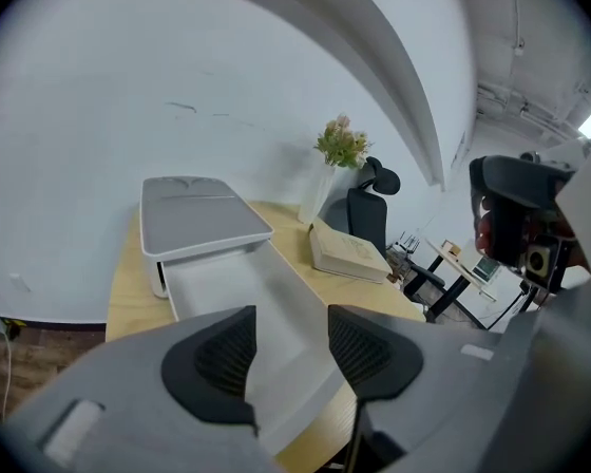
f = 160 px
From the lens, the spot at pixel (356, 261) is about thirty-eight centimetres away.
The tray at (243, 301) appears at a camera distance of twenty-three centimetres.
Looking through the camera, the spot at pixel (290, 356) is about nineteen centimetres away.
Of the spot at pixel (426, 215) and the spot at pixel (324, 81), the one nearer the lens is the spot at pixel (324, 81).
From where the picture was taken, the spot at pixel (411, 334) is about five centimetres away.
